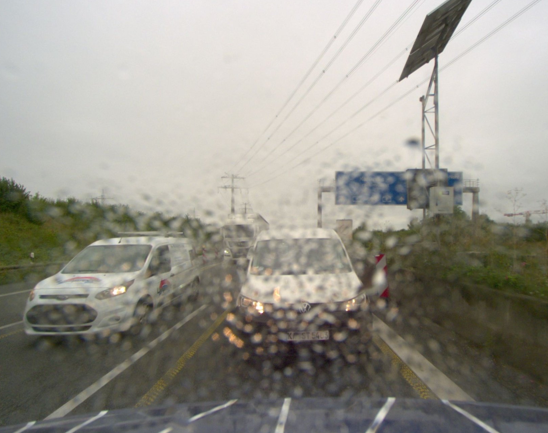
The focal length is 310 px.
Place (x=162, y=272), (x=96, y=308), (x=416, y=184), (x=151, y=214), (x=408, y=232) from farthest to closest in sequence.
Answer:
(x=408, y=232), (x=151, y=214), (x=416, y=184), (x=162, y=272), (x=96, y=308)

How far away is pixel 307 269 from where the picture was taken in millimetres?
5524

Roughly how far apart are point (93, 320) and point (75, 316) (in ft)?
0.79

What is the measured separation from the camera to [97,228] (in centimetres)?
3416

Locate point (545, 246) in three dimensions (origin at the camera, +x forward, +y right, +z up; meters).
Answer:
(29.04, 27.09, -2.96)

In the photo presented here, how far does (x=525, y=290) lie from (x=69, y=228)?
35.5 meters

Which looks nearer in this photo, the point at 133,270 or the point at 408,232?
the point at 133,270

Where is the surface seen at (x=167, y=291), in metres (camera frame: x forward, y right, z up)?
(6.56, -2.25, -1.61)

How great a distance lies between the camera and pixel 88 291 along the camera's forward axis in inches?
197

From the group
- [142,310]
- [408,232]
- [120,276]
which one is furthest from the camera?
[408,232]

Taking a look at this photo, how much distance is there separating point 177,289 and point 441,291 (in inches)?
219

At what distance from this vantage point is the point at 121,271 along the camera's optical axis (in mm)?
7208

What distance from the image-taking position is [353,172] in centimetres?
3883

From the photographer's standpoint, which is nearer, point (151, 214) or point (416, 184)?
point (416, 184)

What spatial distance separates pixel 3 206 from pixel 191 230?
4113 cm

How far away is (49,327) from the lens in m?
4.59

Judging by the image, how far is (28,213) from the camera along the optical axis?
2712 centimetres

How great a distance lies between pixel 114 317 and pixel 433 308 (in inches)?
219

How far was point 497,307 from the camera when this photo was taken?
3.73 m

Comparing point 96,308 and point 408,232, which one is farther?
point 408,232

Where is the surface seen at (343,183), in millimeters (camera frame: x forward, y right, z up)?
(38761, 8974, 4062)

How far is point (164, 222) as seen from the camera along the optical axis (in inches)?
2280

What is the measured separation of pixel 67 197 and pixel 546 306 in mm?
44318
